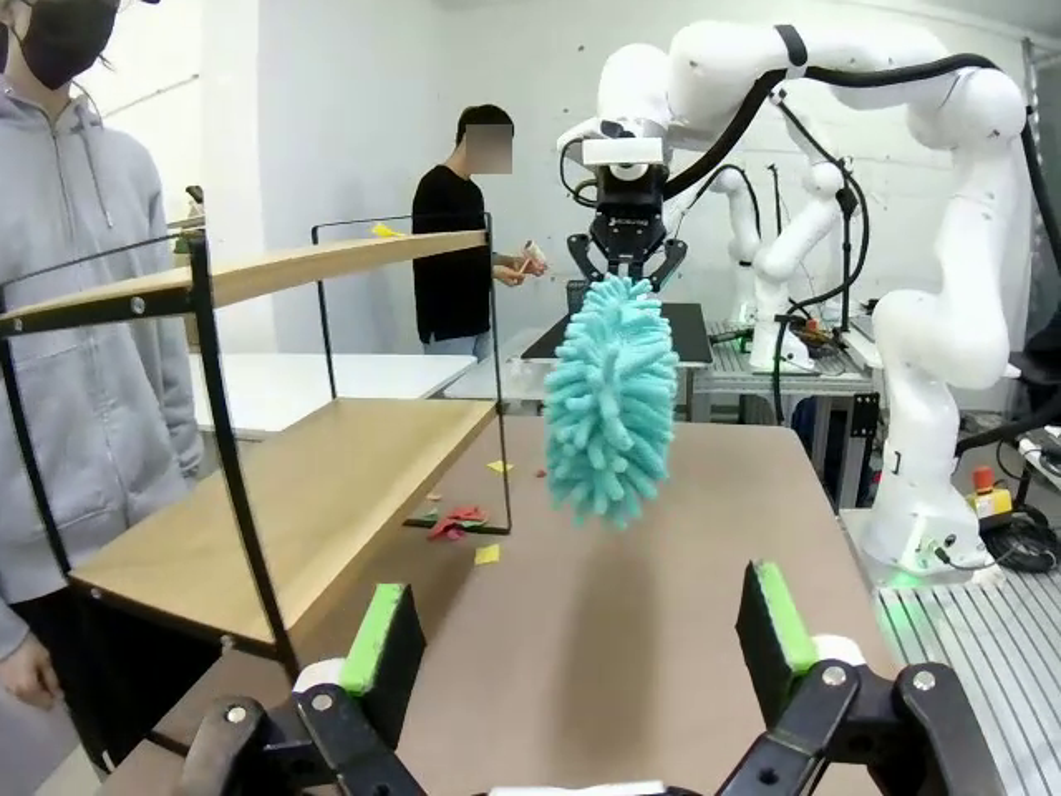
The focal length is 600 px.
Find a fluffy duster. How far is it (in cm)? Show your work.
Pixel: (614, 382)
Endpoints: (548, 394), (671, 407)
Size in pixels = √((671 − 548)² + (407 − 394)²) = 124 px
True size ≈ 6.1 cm
Distance = focal length × true size ÷ size in pixels = 600 × 6.1 ÷ 124 = 29.5 cm
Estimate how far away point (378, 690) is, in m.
0.107
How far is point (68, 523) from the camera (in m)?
0.538
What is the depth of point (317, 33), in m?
1.914
